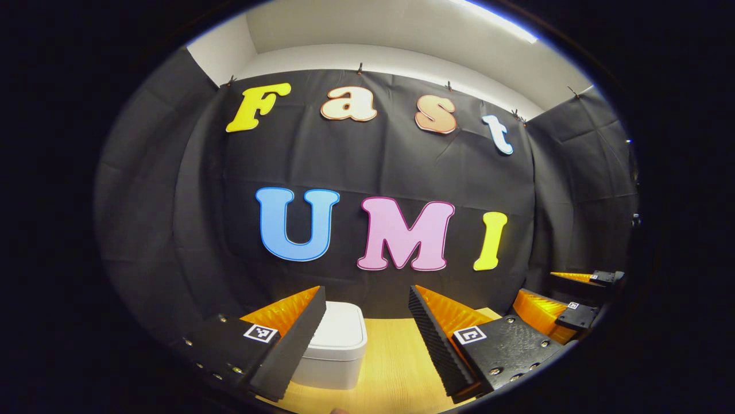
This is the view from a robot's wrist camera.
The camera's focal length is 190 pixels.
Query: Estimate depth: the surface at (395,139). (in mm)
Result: 672 millimetres
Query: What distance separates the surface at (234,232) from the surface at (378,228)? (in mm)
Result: 622 millimetres
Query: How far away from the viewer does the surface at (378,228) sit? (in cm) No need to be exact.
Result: 67 centimetres
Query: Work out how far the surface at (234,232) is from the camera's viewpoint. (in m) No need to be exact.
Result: 0.64 metres
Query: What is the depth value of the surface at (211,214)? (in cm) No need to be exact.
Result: 63 centimetres
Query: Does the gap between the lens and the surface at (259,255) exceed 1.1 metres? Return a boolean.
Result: false
